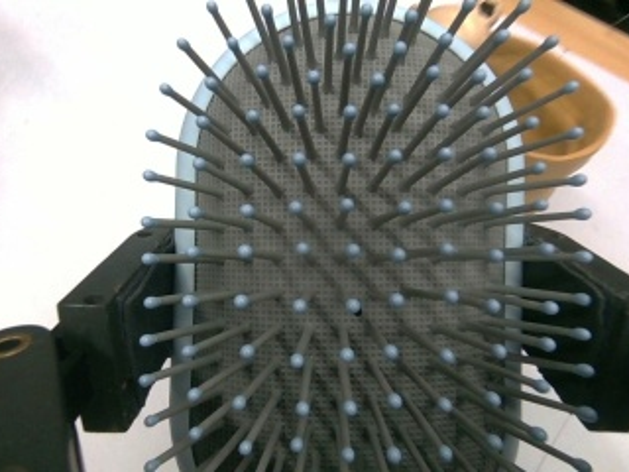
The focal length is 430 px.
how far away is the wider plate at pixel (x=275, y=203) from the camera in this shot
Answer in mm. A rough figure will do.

I can't find the wider plate in this picture.

Hey, which is nearer the camera, pixel (x=618, y=176) or pixel (x=264, y=164)?

pixel (x=264, y=164)

What distance is pixel (x=18, y=294) from the camera at (mm)? A rough figure will do.

about 188 mm

